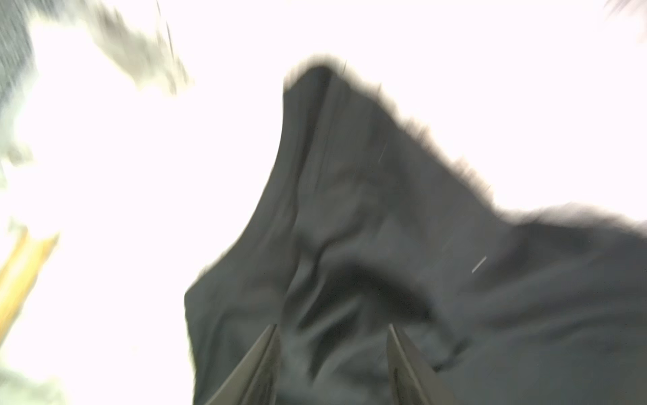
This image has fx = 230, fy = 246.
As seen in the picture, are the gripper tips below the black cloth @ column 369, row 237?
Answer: yes
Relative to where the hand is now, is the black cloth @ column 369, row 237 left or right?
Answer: right
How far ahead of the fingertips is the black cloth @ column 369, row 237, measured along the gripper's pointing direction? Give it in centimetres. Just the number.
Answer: 10.7
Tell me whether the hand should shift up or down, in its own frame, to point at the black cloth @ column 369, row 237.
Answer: down
